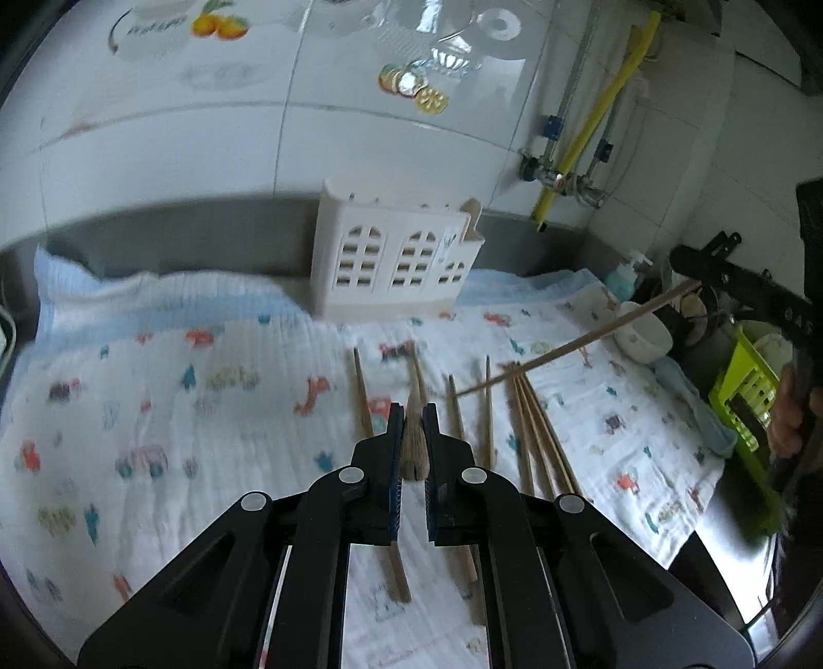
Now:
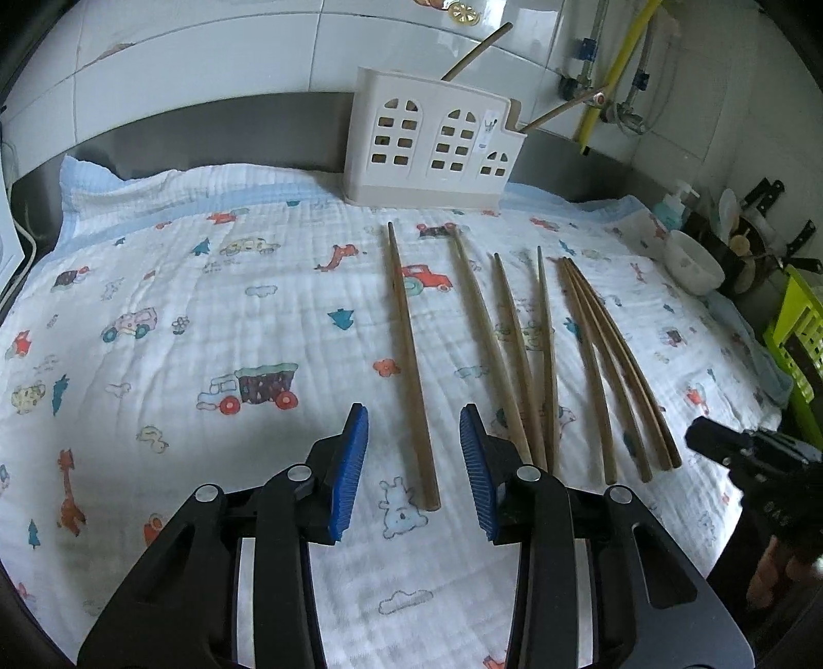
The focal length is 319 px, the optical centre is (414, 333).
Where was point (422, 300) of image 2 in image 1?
hidden
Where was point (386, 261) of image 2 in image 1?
[354, 393]
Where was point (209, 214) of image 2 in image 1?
[186, 330]
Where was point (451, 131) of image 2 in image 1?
[412, 252]
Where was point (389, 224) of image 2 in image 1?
[354, 349]
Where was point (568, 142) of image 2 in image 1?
[525, 221]
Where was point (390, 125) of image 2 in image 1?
[354, 251]
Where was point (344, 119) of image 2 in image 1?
[309, 222]
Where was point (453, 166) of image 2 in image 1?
[413, 281]
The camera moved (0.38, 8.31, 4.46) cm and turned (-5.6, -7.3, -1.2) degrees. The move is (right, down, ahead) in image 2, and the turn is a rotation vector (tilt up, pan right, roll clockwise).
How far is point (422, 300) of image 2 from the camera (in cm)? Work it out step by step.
Match in image 1: hidden, so can't triangulate
Depth ≈ 21.6 cm
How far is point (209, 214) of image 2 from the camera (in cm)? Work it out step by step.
Match in image 1: (186, 330)
Lens distortion: too large to triangulate
Depth ≈ 25.4 cm
